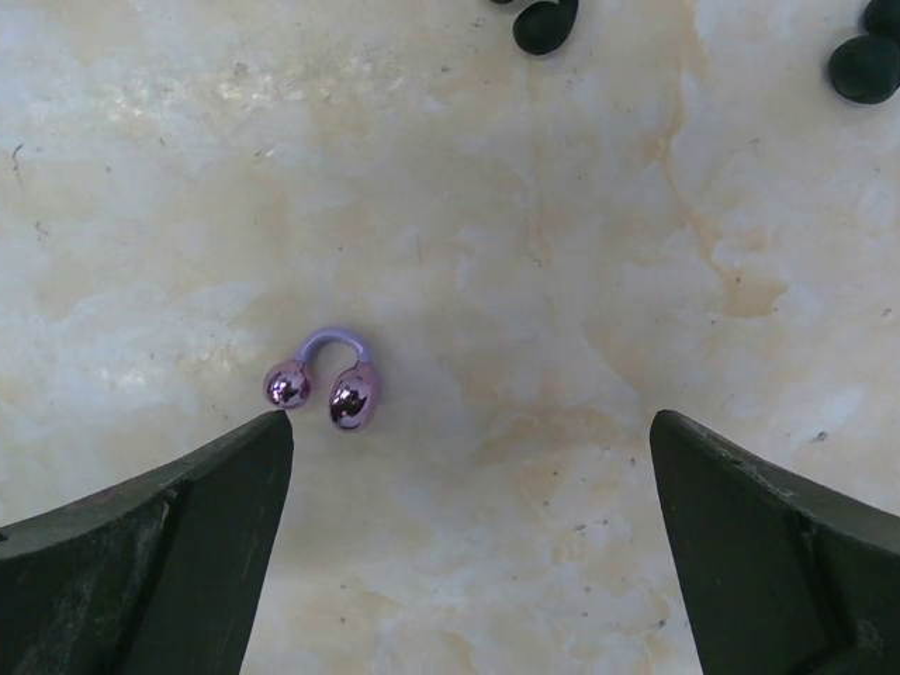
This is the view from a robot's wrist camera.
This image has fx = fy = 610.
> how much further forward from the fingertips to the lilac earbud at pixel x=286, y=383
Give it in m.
~0.014 meters
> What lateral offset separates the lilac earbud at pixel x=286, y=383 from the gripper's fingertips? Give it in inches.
1.9 inches left
